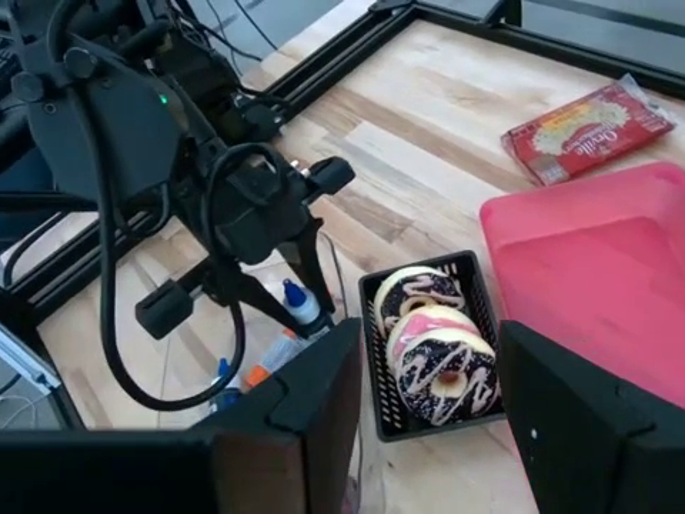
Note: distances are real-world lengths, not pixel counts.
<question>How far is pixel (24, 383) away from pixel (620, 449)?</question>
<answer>67.2 cm</answer>
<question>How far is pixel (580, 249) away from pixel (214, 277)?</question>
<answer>34.8 cm</answer>
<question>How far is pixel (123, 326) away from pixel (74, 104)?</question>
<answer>40.1 cm</answer>
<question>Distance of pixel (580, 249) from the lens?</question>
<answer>44.4 cm</answer>
